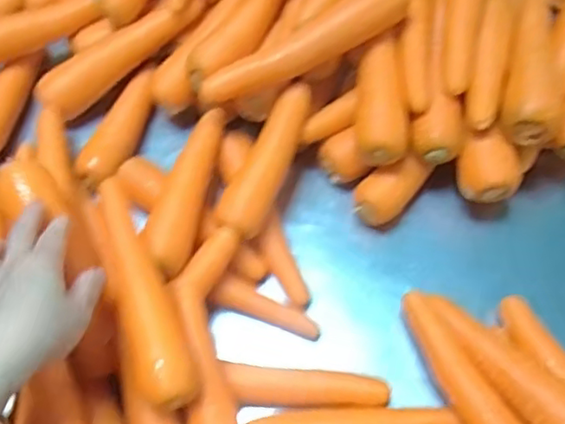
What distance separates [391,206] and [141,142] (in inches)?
10.18

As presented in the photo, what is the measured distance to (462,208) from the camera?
0.589 metres

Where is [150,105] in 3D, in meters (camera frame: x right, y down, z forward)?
(-0.133, -0.107, 0.614)

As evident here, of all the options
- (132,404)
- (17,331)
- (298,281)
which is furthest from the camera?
(298,281)

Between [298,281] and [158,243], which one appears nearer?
[158,243]

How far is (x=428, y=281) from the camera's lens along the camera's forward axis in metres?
0.558

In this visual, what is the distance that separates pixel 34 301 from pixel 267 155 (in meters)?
0.242

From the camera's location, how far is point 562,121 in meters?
0.545

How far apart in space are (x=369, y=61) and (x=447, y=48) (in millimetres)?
72

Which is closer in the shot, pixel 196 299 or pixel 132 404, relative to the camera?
pixel 132 404

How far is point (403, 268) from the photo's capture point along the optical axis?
22.11 inches

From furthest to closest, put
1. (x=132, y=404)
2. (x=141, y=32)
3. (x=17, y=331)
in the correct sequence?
(x=141, y=32) > (x=132, y=404) > (x=17, y=331)

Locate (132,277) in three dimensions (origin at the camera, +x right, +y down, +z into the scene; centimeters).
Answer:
(-11.0, 4.8, 44.2)

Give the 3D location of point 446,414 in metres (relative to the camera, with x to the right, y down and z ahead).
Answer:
(0.126, 0.157, 0.474)

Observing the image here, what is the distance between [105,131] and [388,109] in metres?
0.267

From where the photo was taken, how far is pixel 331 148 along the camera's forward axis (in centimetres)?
56.8

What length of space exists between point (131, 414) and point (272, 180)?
0.221 m

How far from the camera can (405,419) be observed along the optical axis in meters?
0.472

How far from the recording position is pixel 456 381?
476mm

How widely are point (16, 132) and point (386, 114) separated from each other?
36.8 centimetres

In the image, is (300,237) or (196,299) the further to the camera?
(300,237)

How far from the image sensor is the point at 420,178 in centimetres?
56.5

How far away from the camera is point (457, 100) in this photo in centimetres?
54.8
